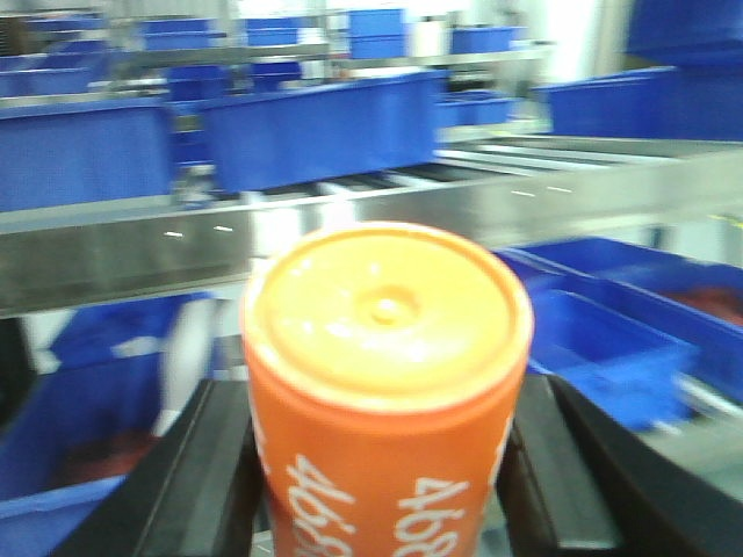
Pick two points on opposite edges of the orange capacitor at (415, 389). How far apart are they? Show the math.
True span ≈ 4.0 cm
Opposite edges: (250, 389), (519, 389)
Span in the image = 519 − 250 = 269 px
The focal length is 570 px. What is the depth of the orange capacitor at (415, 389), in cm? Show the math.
Distance = focal length × true span ÷ span in the image = 570 × 4.0 ÷ 269 = 8.5 cm
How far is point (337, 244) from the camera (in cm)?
10.0
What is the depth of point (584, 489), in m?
0.084
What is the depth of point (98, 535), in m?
0.071
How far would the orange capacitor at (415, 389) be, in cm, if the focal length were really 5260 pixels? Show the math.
Distance = focal length × true span ÷ span in the image = 5260 × 4.0 ÷ 269 = 78.2 cm
